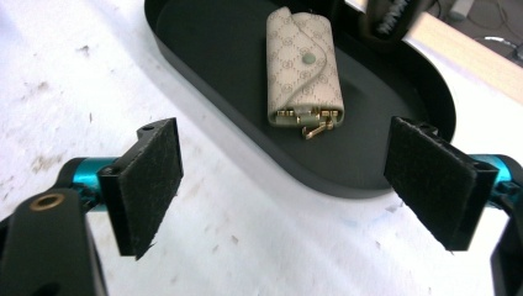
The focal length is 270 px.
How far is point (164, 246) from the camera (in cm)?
18.3
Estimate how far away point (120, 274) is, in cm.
17.4
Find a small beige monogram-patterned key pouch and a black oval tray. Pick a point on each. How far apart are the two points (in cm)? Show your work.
Small beige monogram-patterned key pouch: at (305, 68), depth ≈ 21.1 cm
Black oval tray: at (375, 167), depth ≈ 21.3 cm
Offset across the image ≈ 9.6 cm
Depth offset = 21.3 - 21.1 = 0.2 cm
Total distance = √(offset across the image² + depth offset²) = √(9.6² + 0.2²) = 9.6 cm
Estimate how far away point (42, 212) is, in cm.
6.0
